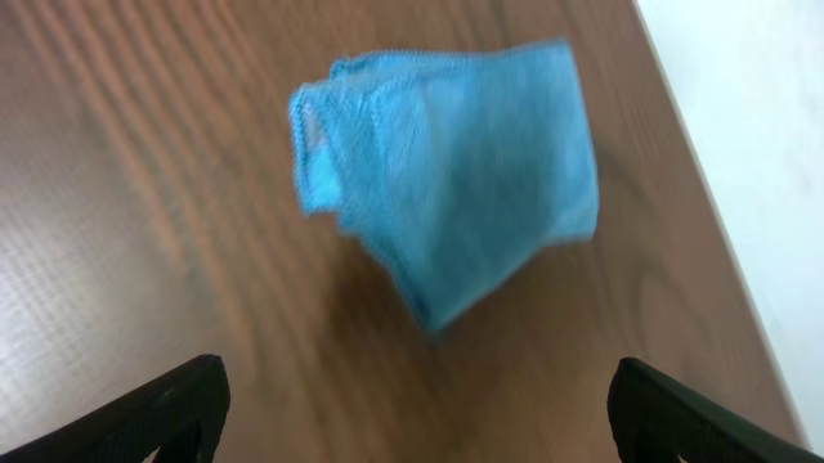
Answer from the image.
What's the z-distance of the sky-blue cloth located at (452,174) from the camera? Approximately 19.1 cm.
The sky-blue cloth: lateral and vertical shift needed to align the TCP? 1.7 cm to the right and 1.2 cm up, then it's aligned.
